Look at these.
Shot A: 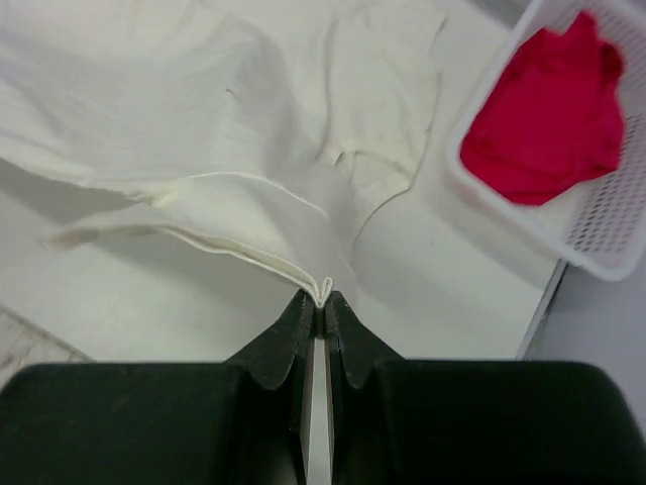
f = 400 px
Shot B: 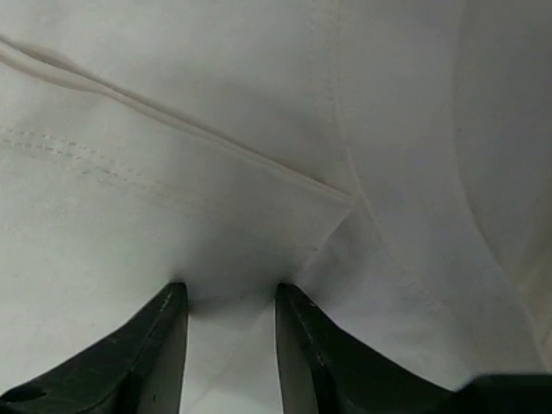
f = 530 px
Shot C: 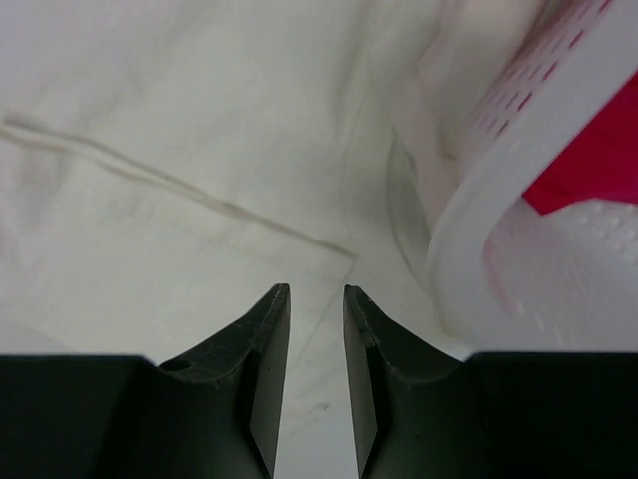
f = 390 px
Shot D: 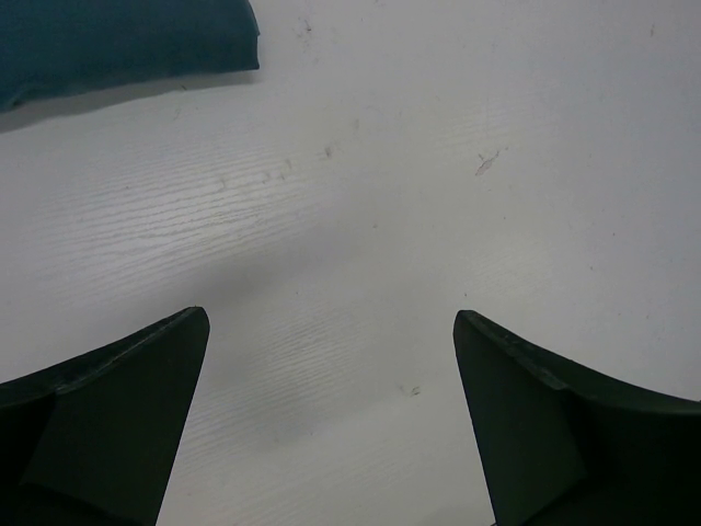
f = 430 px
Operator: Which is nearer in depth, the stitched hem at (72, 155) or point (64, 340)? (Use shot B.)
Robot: the stitched hem at (72, 155)
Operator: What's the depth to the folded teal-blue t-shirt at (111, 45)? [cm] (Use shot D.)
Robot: 22.2 cm
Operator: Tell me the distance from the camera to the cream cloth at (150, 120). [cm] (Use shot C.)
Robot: 17.6 cm
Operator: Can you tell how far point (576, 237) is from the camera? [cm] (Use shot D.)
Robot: 36.9 cm
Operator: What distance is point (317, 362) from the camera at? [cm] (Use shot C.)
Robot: 25.8 cm
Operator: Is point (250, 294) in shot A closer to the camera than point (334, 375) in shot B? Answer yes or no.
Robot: no
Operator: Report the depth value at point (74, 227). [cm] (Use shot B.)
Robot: 12.8 cm
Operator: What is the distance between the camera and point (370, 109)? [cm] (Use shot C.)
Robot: 18.0 cm
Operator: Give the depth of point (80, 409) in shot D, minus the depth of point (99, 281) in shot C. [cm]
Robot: -13.6 cm
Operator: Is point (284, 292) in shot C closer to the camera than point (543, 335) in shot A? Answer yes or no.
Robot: yes
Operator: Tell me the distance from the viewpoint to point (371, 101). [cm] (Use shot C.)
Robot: 17.8 cm
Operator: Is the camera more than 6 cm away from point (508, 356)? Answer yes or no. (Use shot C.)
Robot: no
